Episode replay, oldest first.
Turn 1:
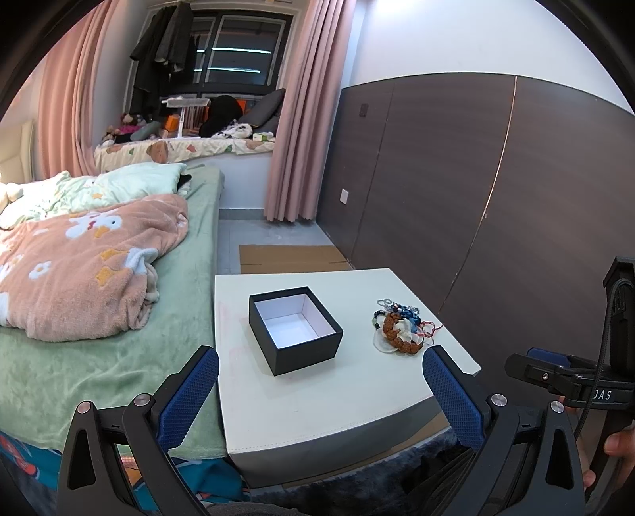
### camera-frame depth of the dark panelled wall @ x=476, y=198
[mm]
682

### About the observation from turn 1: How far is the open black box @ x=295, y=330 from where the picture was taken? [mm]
395

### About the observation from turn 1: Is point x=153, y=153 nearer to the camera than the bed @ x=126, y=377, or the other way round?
bed @ x=126, y=377

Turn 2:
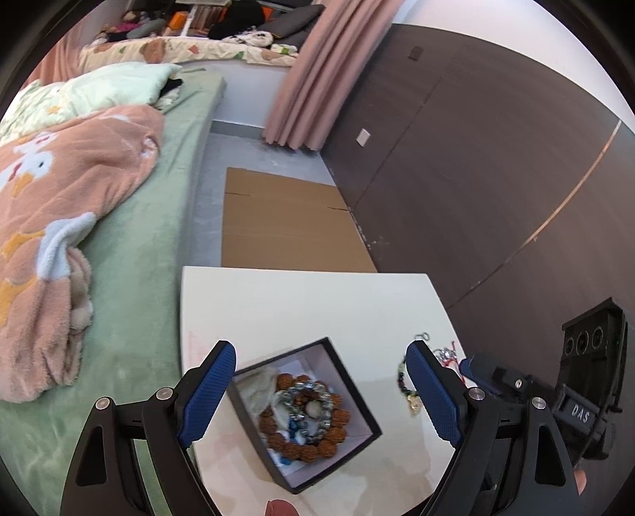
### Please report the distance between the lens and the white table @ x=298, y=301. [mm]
310

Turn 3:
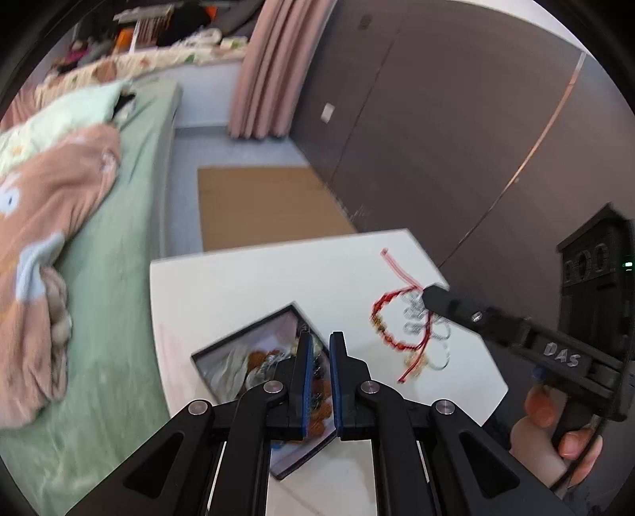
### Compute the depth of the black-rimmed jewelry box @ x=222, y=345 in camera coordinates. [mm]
180

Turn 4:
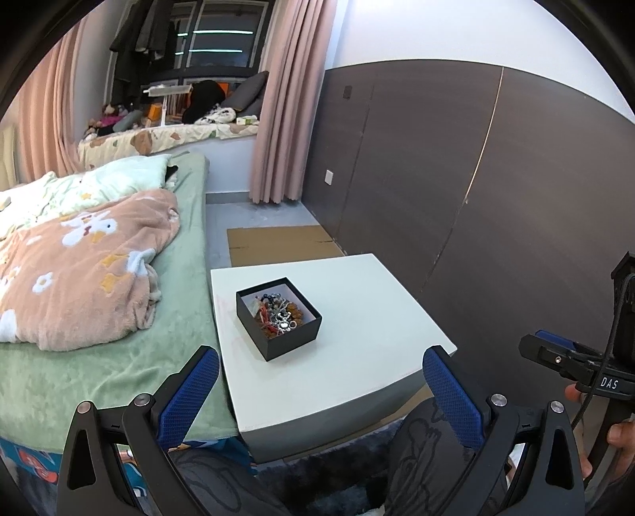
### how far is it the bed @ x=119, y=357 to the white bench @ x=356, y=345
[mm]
423

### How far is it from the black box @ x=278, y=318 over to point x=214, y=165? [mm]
1653

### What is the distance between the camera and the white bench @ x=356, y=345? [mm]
423

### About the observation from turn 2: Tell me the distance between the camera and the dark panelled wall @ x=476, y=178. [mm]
653

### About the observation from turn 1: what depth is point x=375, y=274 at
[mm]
601

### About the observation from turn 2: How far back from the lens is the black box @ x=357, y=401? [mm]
206

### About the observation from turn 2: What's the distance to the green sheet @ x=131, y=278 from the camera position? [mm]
226

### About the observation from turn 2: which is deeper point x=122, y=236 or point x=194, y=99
point x=194, y=99

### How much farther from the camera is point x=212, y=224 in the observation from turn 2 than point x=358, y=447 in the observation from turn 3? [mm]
692

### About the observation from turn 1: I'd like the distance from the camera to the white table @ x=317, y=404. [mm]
286

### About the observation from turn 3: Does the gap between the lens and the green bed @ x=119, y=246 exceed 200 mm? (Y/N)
Y

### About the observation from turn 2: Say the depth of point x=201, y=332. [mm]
233

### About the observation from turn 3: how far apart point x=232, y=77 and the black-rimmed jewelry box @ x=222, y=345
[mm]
1608

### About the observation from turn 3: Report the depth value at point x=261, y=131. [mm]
1349

